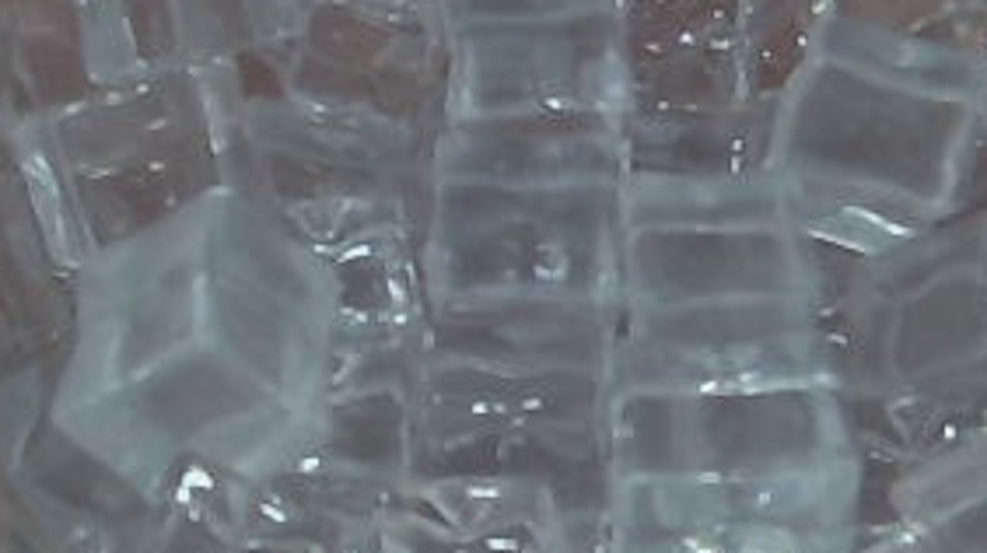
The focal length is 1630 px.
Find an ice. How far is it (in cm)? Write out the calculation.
Location: (204, 313)
Endpoints: (184, 453), (214, 189)
Size in pixels = √((214 − 184)² + (453 − 189)²) = 266 px
Real size ≈ 2.8 cm
Depth = focal length × real size / size in pixels = 1630 × 2.8 / 266 = 17.2 cm
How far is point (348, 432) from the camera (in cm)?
17.6
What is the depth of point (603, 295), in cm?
18.7
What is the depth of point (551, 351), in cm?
18.4
